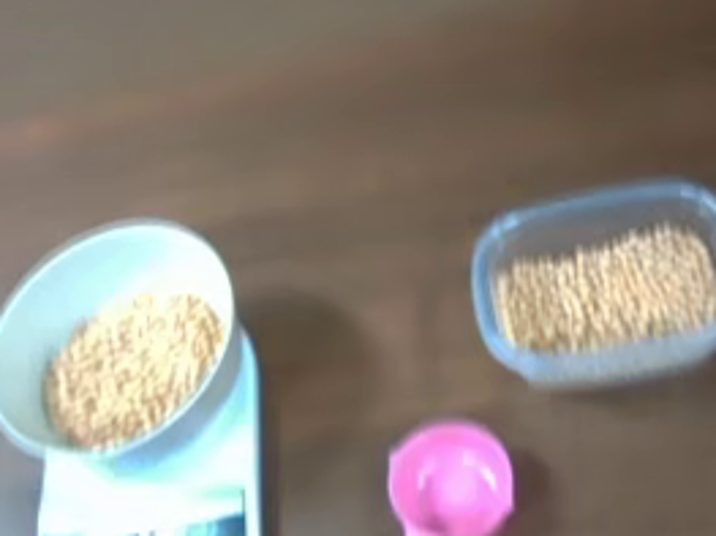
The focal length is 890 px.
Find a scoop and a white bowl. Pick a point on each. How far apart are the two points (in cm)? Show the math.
Scoop: pixel (450, 477), depth ≈ 53.6 cm
White bowl: pixel (137, 254), depth ≈ 60.7 cm
Gap across the image ≈ 25.0 cm
Depth gap = 60.7 - 53.6 = 7.1 cm
Distance = sqrt(gap across the image^2 + depth gap^2) = sqrt(25.0^2 + 7.1^2) = 26.0 cm
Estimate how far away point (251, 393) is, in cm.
60.1
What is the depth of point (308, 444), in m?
0.595
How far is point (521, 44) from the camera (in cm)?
74.9
